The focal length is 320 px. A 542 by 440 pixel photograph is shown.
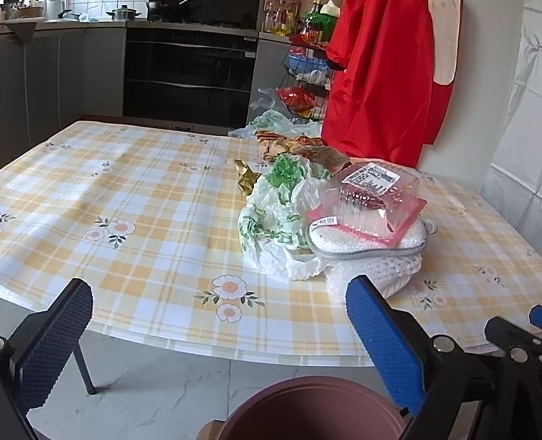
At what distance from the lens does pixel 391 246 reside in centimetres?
34.9

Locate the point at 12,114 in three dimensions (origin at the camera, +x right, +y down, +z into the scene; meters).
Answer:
(-1.236, -0.494, 1.071)

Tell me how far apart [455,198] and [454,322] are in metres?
0.49

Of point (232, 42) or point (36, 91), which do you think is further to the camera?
point (232, 42)

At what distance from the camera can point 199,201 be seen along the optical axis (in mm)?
491

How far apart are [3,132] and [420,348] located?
1655 mm

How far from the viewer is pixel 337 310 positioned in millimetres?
354

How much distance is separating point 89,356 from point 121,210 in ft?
1.69

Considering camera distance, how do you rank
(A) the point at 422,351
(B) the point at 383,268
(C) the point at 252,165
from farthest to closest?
(C) the point at 252,165 > (B) the point at 383,268 > (A) the point at 422,351

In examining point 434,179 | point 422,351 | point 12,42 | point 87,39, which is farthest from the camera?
point 87,39

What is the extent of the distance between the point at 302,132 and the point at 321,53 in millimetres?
458

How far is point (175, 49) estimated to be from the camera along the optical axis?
180.1 centimetres

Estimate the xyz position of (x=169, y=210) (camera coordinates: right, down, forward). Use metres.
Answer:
(-0.151, -0.014, 0.452)

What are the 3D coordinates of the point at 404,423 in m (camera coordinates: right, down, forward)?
(0.193, 0.278, 0.335)

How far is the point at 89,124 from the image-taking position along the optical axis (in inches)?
27.45

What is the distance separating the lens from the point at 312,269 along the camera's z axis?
0.37 m

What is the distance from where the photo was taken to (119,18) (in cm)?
187.7

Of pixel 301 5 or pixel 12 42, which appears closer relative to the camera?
pixel 12 42

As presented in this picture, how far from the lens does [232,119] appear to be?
211.8 cm

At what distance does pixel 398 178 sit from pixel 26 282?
1.571ft

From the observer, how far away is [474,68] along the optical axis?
0.69m

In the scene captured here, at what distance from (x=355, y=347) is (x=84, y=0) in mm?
3042

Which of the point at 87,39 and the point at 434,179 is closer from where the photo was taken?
the point at 434,179
